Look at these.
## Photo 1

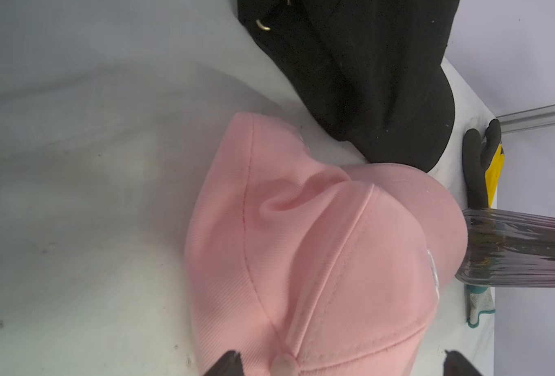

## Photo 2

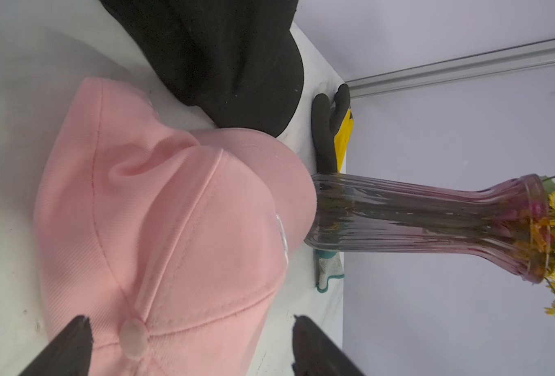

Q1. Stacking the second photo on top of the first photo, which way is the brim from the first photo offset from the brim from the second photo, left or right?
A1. right

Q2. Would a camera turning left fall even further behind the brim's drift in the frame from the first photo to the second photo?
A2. no

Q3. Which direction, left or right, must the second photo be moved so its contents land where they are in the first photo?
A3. right

